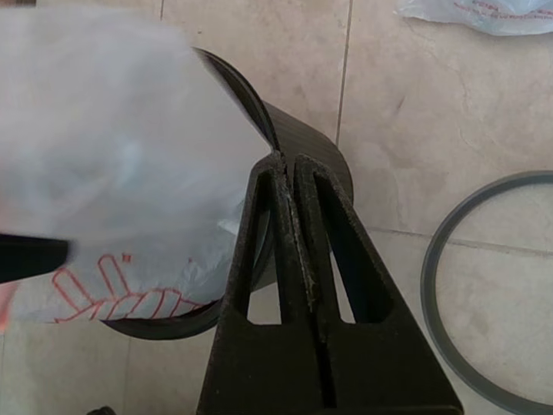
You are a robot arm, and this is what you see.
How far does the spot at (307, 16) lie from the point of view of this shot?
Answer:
24.8 in
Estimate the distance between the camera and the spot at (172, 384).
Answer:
28.9 in
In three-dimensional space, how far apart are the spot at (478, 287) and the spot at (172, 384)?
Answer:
17.8 in
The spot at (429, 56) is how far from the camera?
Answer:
22.3 in
